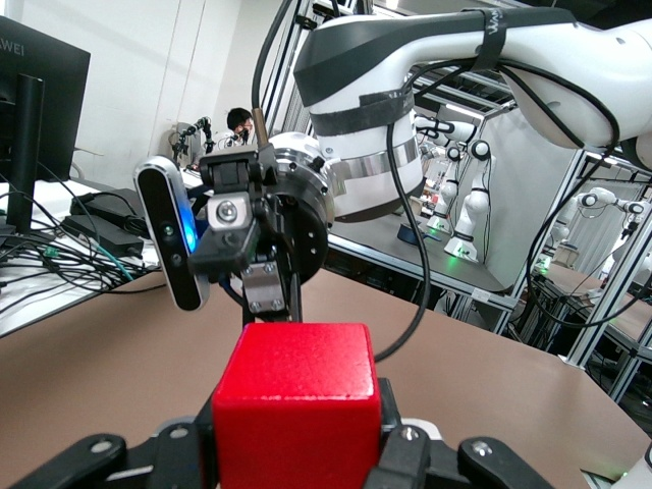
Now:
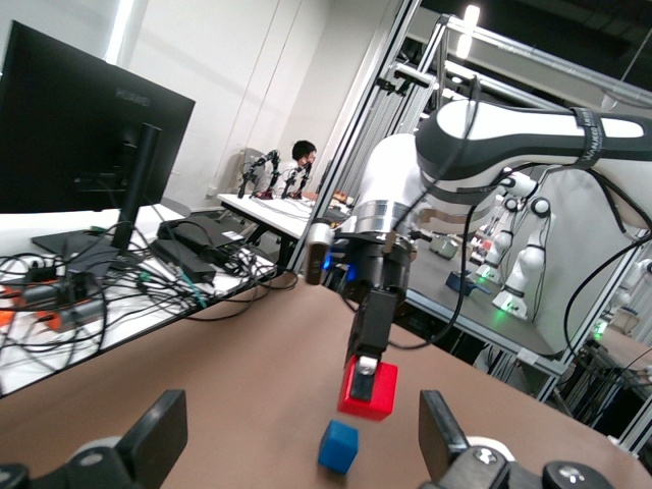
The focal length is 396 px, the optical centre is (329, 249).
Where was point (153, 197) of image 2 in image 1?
[58, 170]
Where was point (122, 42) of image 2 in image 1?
[6, 3]
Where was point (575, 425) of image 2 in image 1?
[528, 349]
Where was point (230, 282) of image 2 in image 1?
hidden
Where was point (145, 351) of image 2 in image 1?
[54, 332]
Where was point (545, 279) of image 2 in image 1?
[491, 221]
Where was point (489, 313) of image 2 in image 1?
[442, 260]
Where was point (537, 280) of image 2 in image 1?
[484, 223]
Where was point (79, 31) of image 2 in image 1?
out of view
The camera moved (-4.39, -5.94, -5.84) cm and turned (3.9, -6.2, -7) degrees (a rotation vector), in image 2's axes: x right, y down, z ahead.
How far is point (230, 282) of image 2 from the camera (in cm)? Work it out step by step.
In image 1: hidden, so can't triangulate
Depth by eye ≈ 112.0 cm
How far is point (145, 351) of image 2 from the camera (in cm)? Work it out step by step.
In image 1: (54, 332)
Lens distortion: small
Without the rotation = (54, 332) rotated by (-3.9, 6.2, 7) degrees = (101, 324)
Parallax in x = 101 - 145 = -44 px
Pixels from centre = 101 - 329 = -228 px
Depth = (focal length · move right - pixels from centre · move ahead) / parallax = (396 · (-4.39) - (-228) · (-5.84)) / (-44) = (-1738.44 - 1331.52) / (-44) = -3069.96 / (-44) = 69.8 cm
